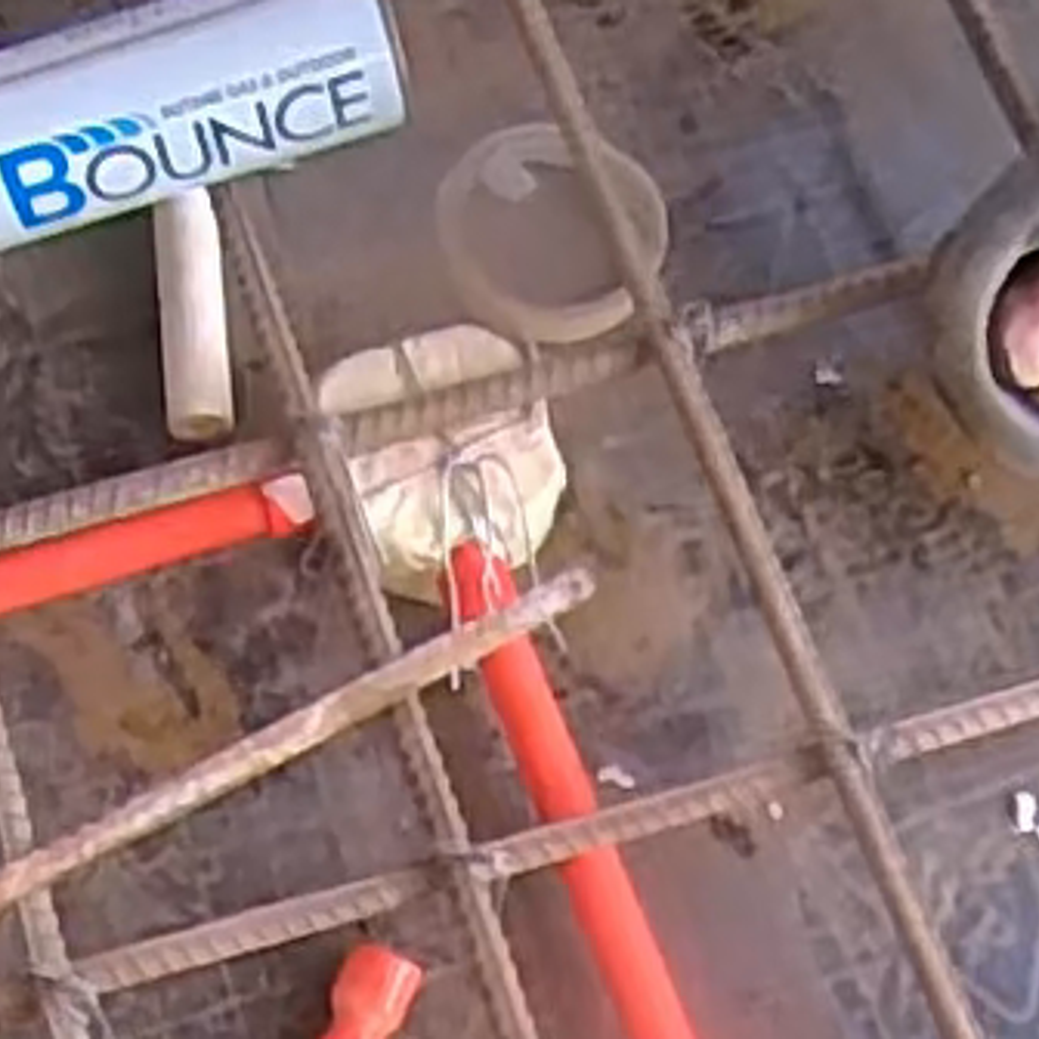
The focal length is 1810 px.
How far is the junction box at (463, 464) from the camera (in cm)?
67.6
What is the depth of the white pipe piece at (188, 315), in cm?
71.9
